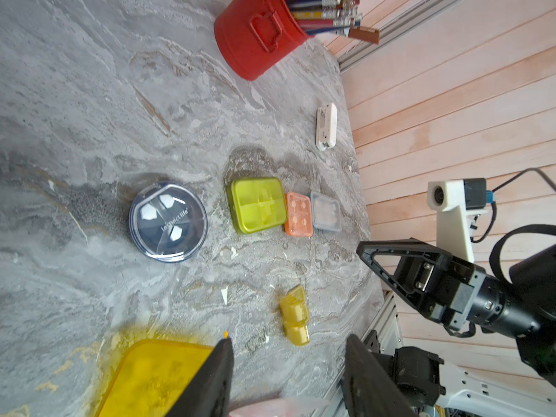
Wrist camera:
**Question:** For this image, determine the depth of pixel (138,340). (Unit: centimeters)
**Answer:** Close to 21.0 cm.

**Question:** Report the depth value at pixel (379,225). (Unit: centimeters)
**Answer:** 76.5 cm, roughly.

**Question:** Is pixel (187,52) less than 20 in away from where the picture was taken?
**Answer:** yes

